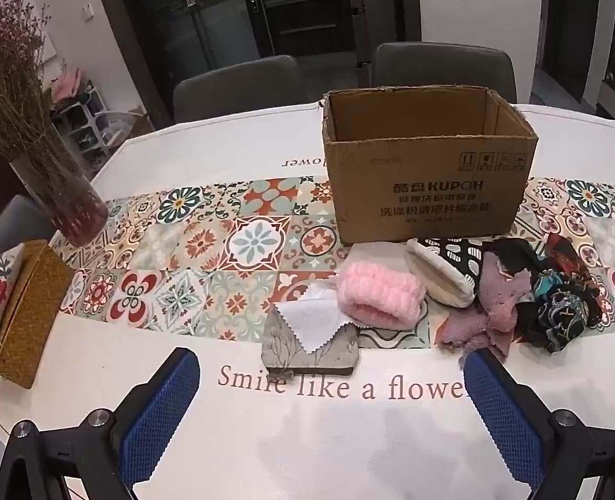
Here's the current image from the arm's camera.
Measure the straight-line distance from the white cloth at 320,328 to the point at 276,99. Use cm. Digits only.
64.1
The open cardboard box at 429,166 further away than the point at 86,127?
no
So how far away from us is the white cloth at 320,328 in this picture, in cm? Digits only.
32.7
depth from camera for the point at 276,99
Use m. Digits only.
0.756
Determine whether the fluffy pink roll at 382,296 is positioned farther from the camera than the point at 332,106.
no
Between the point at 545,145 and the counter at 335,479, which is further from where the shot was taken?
point at 545,145
